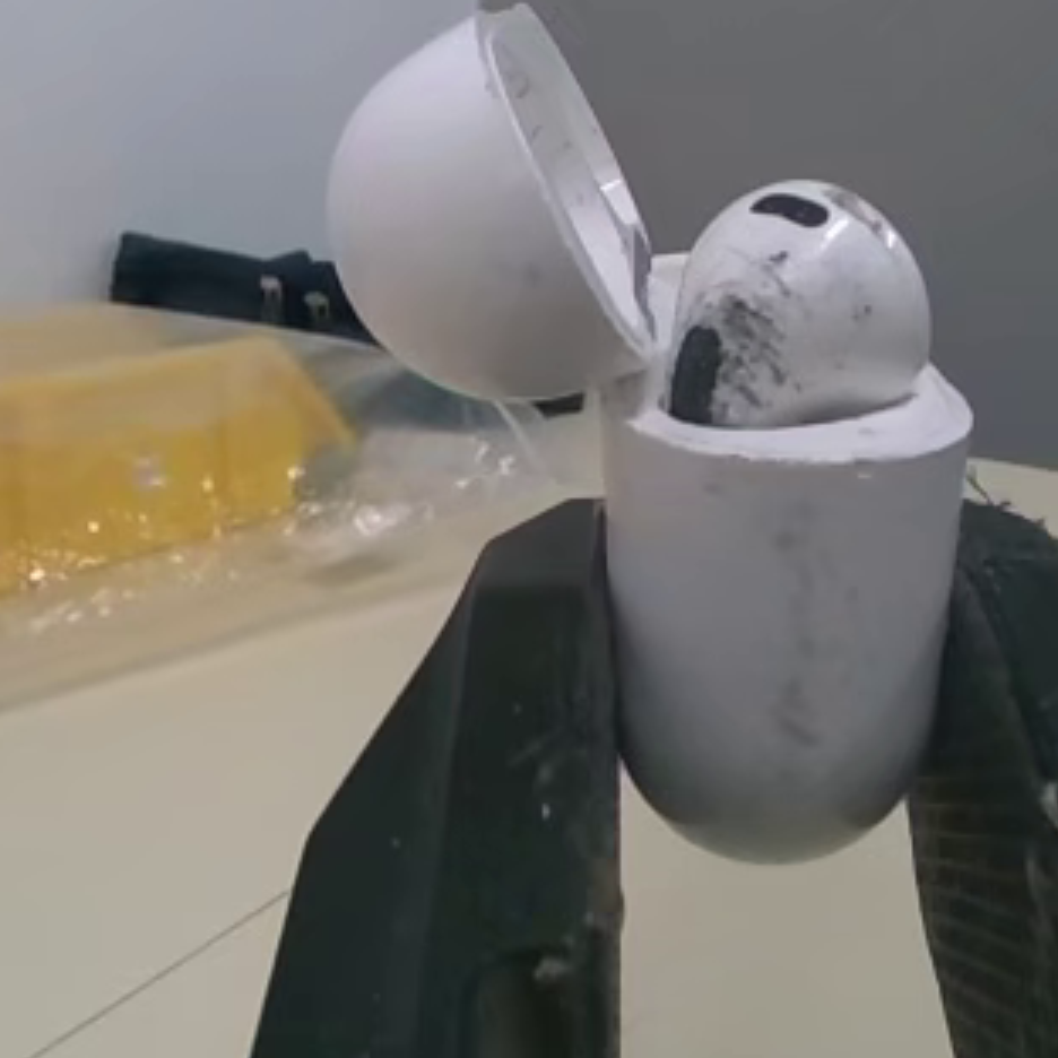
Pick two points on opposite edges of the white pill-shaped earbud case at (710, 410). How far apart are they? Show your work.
Real size ≈ 4.9 cm
Edges: (478, 14), (917, 762)
Size in pixels = √((917 - 478)² + (762 - 14)²) = 867 px
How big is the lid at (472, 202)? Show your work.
Real size ≈ 2.0 cm
Edges: (413, 55), (549, 395)
Size in pixels = √((549 - 413)² + (395 - 55)²) = 366 px
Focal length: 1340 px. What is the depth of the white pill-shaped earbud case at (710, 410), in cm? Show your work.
Depth = focal length × real size / size in pixels = 1340 × 4.9 / 867 = 7.6 cm
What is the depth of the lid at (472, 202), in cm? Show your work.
Depth = focal length × real size / size in pixels = 1340 × 2.0 / 366 = 7.3 cm
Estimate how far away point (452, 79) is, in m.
0.07
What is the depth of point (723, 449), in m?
0.07
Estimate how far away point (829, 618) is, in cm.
7.2
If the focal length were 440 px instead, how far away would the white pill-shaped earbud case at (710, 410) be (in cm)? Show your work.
Depth = focal length × real size / size in pixels = 440 × 4.9 / 867 = 2.5 cm
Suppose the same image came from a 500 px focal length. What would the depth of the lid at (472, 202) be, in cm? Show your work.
Depth = focal length × real size / size in pixels = 500 × 2.0 / 366 = 2.7 cm
